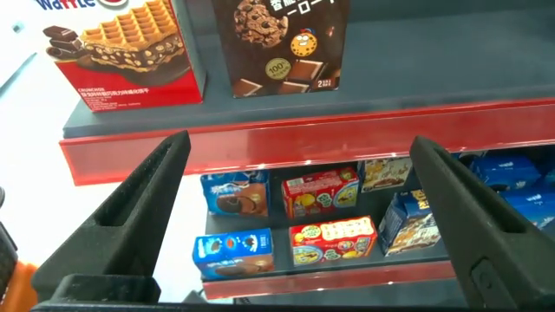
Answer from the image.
Which is further into the scene, the surface at column 133, row 116 or the surface at column 137, row 35?
[A] the surface at column 137, row 35 [B] the surface at column 133, row 116
Answer: B
Which is further into the scene, the surface at column 241, row 219 or the surface at column 541, row 255?
[A] the surface at column 241, row 219 [B] the surface at column 541, row 255
Answer: A
Which is further into the scene, the surface at column 443, row 74 or the surface at column 75, row 258?
[A] the surface at column 443, row 74 [B] the surface at column 75, row 258
Answer: A
How far off is the surface at column 527, row 253 from whoever took this picture?
[A] 7.1 cm [B] 3.5 cm
Answer: A
Using depth, how far is the surface at column 541, row 255 from the surface at column 137, row 35?
[A] 22.9 cm [B] 12.1 cm
Answer: A
